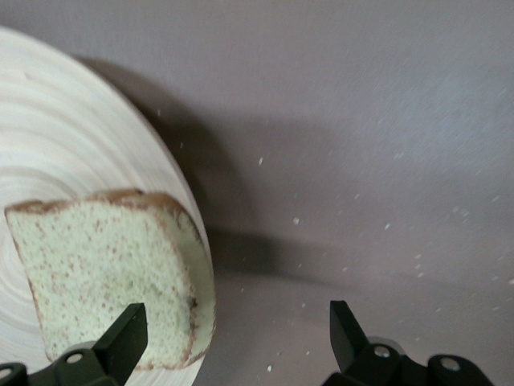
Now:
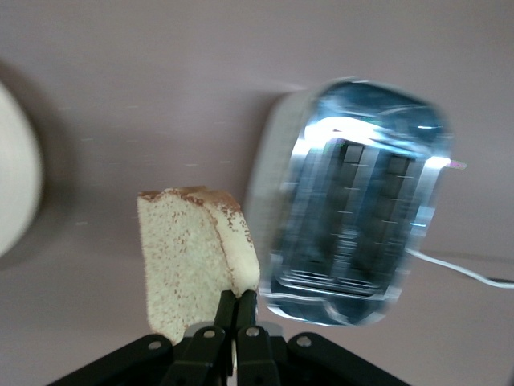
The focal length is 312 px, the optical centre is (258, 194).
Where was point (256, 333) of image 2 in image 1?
on the gripper
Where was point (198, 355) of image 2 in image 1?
on the gripper
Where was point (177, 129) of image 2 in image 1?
[490, 205]
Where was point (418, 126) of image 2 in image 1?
out of view
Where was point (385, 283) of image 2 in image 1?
out of view
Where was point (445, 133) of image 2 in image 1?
out of view
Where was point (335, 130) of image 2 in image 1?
out of view
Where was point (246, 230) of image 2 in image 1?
moved
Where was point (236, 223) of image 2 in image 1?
moved
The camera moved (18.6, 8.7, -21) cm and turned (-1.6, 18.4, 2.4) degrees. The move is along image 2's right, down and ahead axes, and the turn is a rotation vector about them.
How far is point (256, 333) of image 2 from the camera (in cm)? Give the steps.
In image 1: it moves with the camera, so can't triangulate
Depth by eye ≈ 11.6 cm
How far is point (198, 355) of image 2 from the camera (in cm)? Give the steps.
In image 1: it moves with the camera, so can't triangulate
Depth by eye ≈ 10.1 cm
